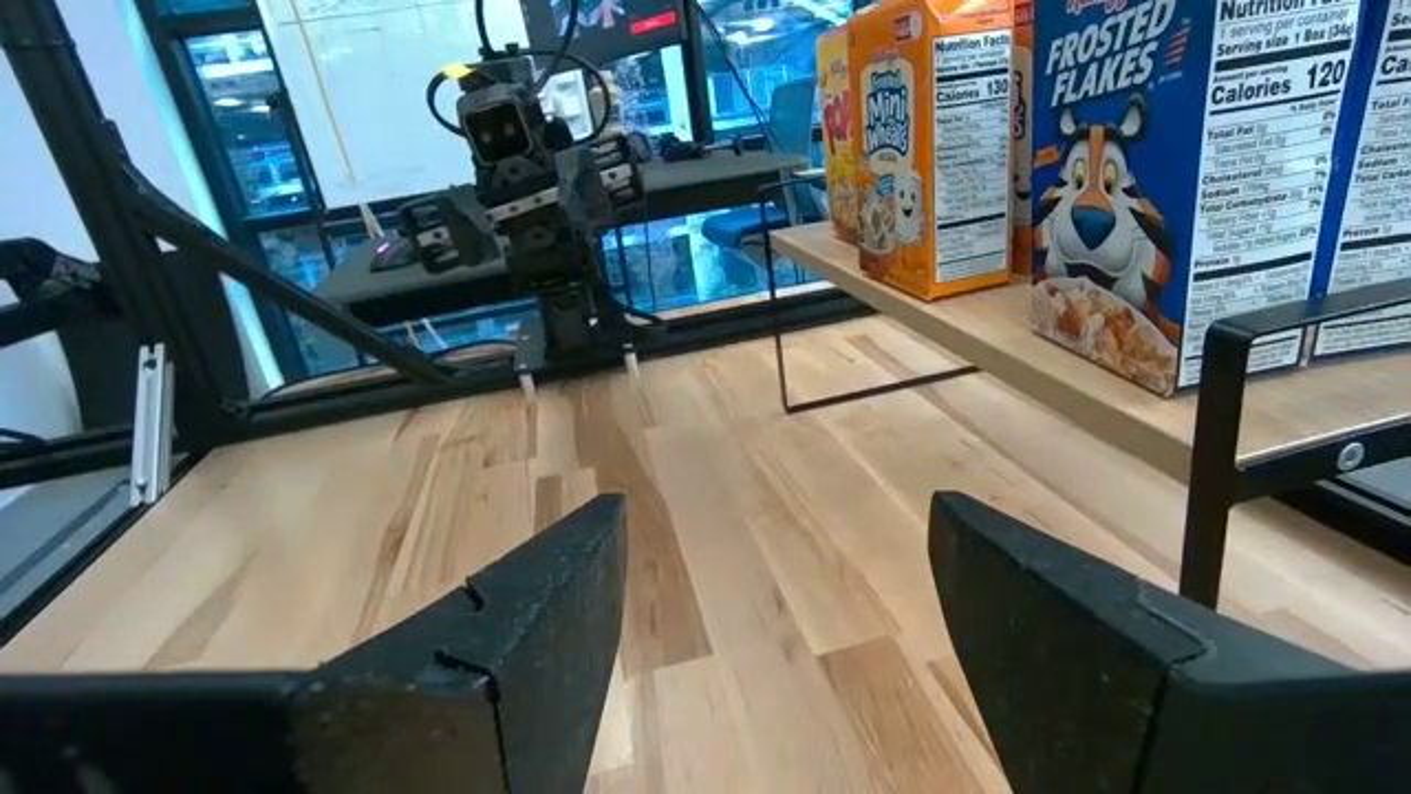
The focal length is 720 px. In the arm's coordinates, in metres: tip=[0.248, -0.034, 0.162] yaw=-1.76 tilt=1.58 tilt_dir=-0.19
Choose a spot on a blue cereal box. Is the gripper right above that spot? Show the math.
Blue cereal box: at (1187, 89)
Where the gripper would land: below the picture
Offset right in the picture ≈ 0.110 m
Offset up in the picture ≈ 0.091 m
Picture right, in the arm's axes = (cos(yaw), sin(yaw)) = (cos(-1.76), sin(-1.76)) = (-0.188, -0.982)
Picture up, in the arm's axes = (-sin(yaw), cos(yaw)) = (0.982, -0.188)
Move = offset right · picture right + offset up · picture up = 0.110 · (-0.188, -0.982) + 0.091 · (0.982, -0.188) = (0.069, -0.125) m
New position = tip + move = (0.248, -0.034) + (0.069, -0.125) = (0.317, -0.159) m
Length of the move = √(0.069² + (-0.125)²) = 0.143 m
Lined up (within 0.02 m)? 0.143 ≥ 0.02, so no
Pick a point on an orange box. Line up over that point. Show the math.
Orange box: at (929, 45)
Where the gripper would land: below the picture
Offset right in the picture ≈ 0.079 m
Offset up in the picture ≈ 0.206 m
Picture right, in the arm's axes = (cos(yaw), sin(yaw)) = (cos(-1.76), sin(-1.76)) = (-0.188, -0.982)
Picture up, in the arm's axes = (-sin(yaw), cos(yaw)) = (0.982, -0.188)
Move = offset right · picture right + offset up · picture up = 0.079 · (-0.188, -0.982) + 0.206 · (0.982, -0.188) = (0.187, -0.116) m
New position = tip + move = (0.248, -0.034) + (0.187, -0.116) = (0.435, -0.150) m
Length of the move = √(0.187² + (-0.116)²) = 0.220 m
Lined up before the move (within 0.02 m)? 0.220 ≥ 0.02, so no
